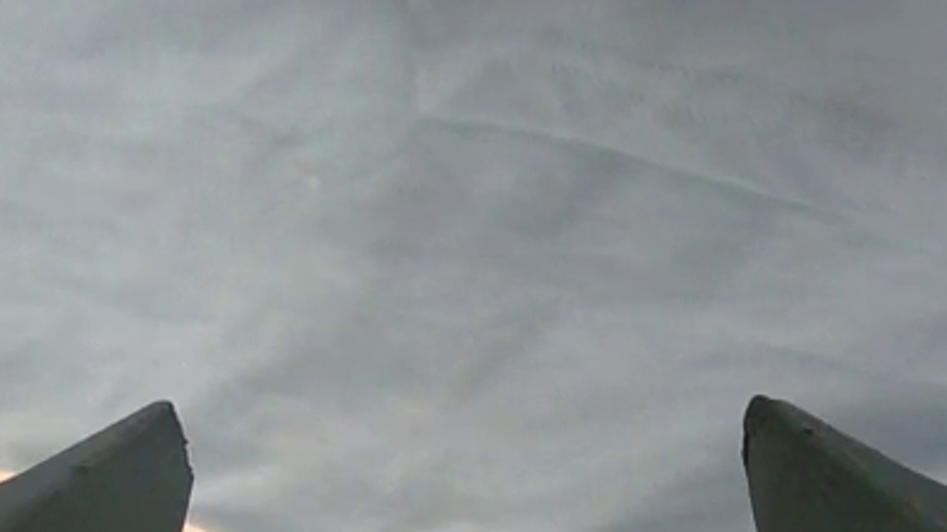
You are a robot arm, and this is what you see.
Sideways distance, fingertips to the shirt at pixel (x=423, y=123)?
Left by 1.0 centimeters
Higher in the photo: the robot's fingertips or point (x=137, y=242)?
Point (x=137, y=242)
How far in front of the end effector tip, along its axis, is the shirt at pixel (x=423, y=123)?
8.9 centimeters
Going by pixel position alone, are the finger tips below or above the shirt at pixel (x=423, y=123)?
Below
